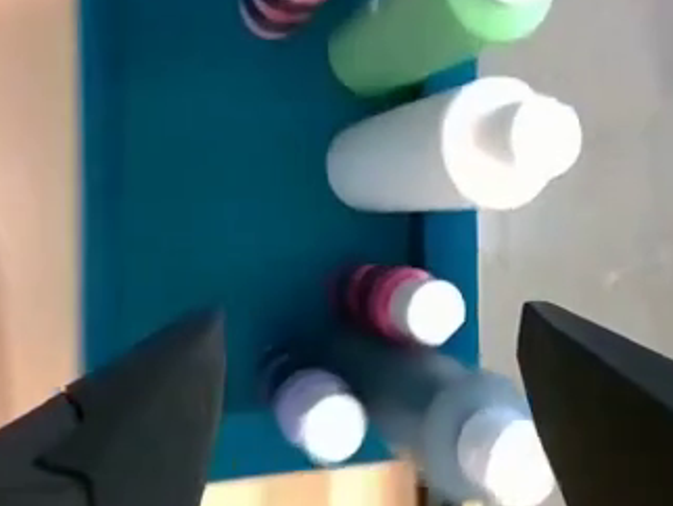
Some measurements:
**Someone sees this photo directly on a screen. Which half, right or left, should they look at to find the green bottle at x=450, y=5?**
right

**Taking image rows numbered from the top, is the row of the green bottle at x=450, y=5 minus the row of the taller grey bottle at x=465, y=427 positive or negative?**
negative

**If the taller grey bottle at x=465, y=427 is nudged a bit to the left in the camera view, does the horizontal gap between it and the purple-capped bottle at x=318, y=415 shrink?**
yes

**In the camera image, is it false that the green bottle at x=450, y=5 isn't on the purple-capped bottle at x=318, y=415's right?**
yes

**Reading the picture downward from its upper edge, which comes last, the green bottle at x=450, y=5 or the purple-capped bottle at x=318, y=415?**
the purple-capped bottle

